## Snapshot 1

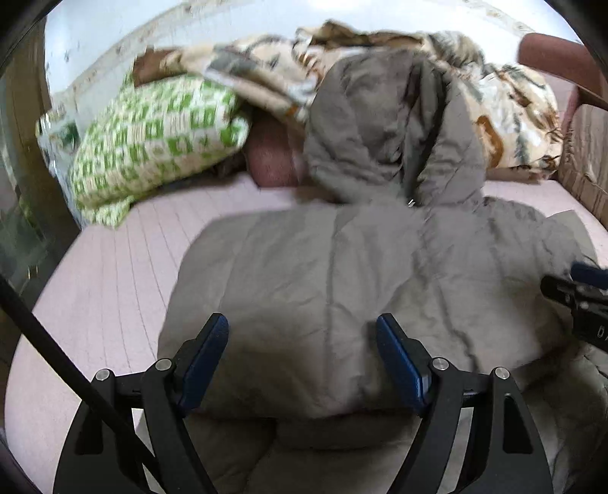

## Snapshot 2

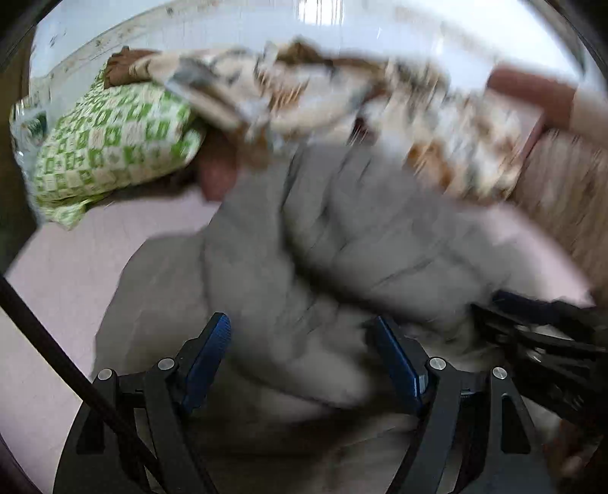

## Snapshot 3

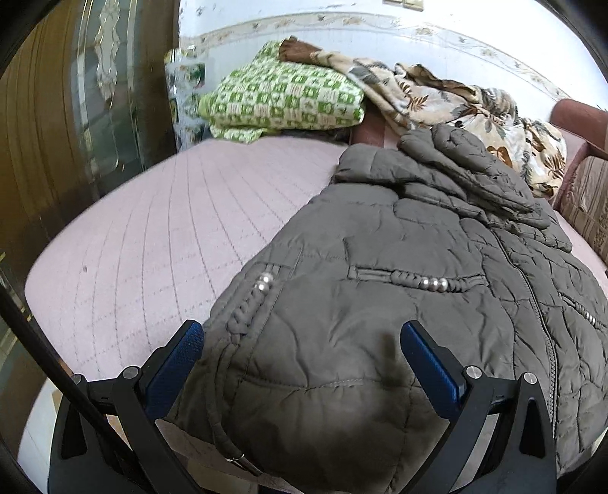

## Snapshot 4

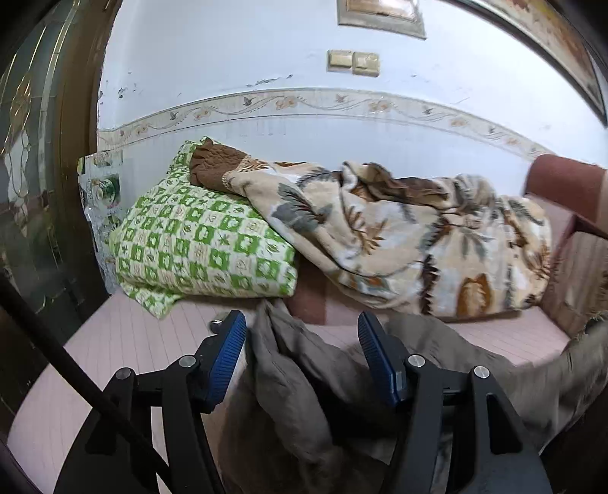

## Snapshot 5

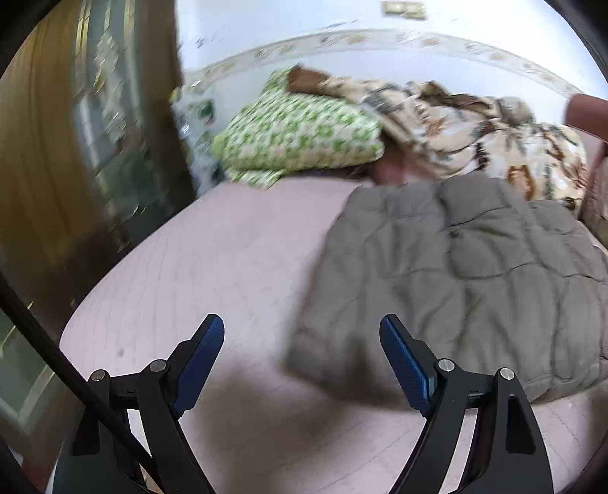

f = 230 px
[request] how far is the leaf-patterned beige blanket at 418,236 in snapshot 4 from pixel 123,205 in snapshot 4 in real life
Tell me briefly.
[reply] 98.4 centimeters
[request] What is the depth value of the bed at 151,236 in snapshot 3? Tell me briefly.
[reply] Roughly 24.9 centimeters.
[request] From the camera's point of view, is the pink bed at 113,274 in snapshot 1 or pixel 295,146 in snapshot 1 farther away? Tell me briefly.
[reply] Pixel 295,146 in snapshot 1, it's more distant.
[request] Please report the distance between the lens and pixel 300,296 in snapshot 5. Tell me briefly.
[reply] The depth is 29.6 centimeters.
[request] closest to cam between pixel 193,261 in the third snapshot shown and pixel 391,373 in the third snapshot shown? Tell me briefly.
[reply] Pixel 391,373 in the third snapshot shown is in front.
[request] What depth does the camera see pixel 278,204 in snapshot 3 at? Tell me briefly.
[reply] Looks like 31.9 centimeters.
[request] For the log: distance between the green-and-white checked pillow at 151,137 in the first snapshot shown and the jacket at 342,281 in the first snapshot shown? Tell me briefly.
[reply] About 38.0 centimeters apart.
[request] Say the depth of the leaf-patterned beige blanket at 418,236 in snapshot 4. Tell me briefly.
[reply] The camera is 49.6 centimeters from the leaf-patterned beige blanket at 418,236 in snapshot 4.
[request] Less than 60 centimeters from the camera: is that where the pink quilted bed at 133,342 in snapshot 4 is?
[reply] Yes.
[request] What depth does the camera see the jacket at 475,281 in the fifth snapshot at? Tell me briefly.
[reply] Maybe 15.7 centimeters.
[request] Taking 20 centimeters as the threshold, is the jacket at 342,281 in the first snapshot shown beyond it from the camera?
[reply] No.
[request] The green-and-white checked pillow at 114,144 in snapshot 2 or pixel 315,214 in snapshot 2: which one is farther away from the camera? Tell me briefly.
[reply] That's the green-and-white checked pillow at 114,144 in snapshot 2.
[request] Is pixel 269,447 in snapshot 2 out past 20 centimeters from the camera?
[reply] No.
